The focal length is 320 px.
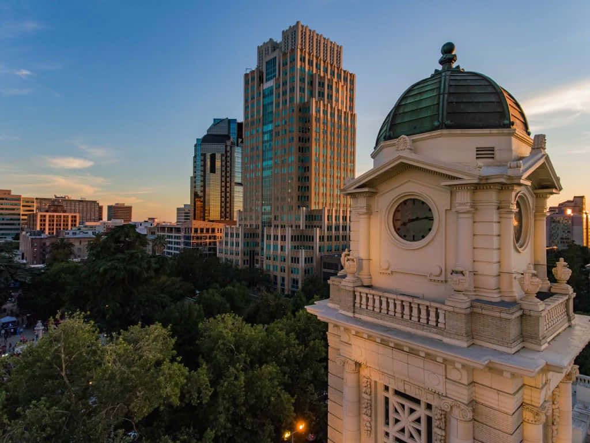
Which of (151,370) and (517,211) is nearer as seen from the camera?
(517,211)

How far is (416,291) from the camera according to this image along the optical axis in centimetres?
977

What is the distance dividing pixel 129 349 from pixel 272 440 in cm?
1175

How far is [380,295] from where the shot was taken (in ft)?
31.9

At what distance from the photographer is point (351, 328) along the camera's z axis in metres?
10.1

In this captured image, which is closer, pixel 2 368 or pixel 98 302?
pixel 2 368

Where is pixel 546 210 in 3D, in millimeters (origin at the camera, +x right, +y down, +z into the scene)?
(8645, -366, 11000)

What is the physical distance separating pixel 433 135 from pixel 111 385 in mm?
17716

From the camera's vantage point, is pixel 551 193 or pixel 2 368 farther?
pixel 2 368

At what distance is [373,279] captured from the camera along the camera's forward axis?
35.9 ft

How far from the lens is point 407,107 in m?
11.0

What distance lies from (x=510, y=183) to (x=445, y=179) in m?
1.56

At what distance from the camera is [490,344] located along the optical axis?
7836 millimetres

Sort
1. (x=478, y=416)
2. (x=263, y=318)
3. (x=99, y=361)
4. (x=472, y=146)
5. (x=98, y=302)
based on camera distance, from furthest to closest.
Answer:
1. (x=263, y=318)
2. (x=98, y=302)
3. (x=99, y=361)
4. (x=472, y=146)
5. (x=478, y=416)

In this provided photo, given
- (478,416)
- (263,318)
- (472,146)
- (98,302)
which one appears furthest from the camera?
(263,318)

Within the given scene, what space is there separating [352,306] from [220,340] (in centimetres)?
1460

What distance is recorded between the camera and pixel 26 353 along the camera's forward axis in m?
16.9

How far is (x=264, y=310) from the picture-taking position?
143 feet

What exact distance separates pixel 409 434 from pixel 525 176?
8.03 m

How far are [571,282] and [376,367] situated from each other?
58302 mm

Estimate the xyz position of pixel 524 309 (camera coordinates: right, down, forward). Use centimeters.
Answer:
(569, 218, 795)

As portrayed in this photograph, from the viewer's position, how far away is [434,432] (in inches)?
335

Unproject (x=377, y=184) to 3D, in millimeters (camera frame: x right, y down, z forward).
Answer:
(2776, -1237, 10820)
